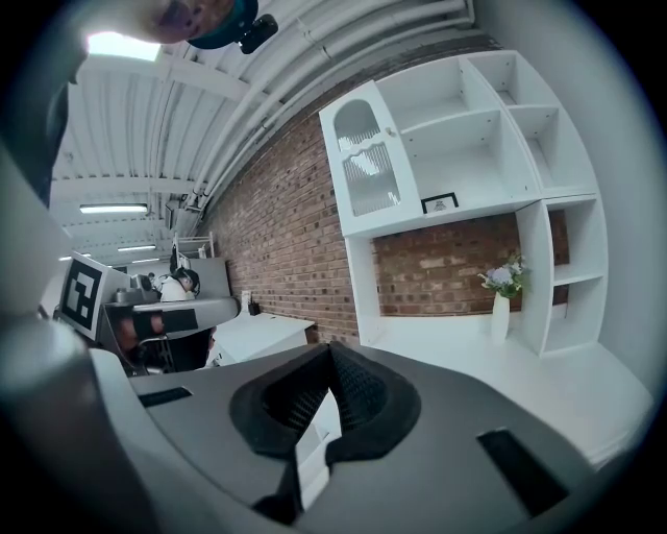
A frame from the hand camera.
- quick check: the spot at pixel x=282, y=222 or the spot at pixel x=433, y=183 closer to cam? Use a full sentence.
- Checking the spot at pixel x=282, y=222 against the spot at pixel x=433, y=183, the one with less depth is the spot at pixel x=433, y=183.
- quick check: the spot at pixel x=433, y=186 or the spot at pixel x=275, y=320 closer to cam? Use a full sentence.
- Checking the spot at pixel x=433, y=186 against the spot at pixel x=275, y=320, the one with less depth is the spot at pixel x=433, y=186.
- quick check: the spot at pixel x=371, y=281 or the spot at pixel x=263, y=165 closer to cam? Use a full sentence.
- Checking the spot at pixel x=371, y=281 against the spot at pixel x=263, y=165, the one with less depth is the spot at pixel x=371, y=281.
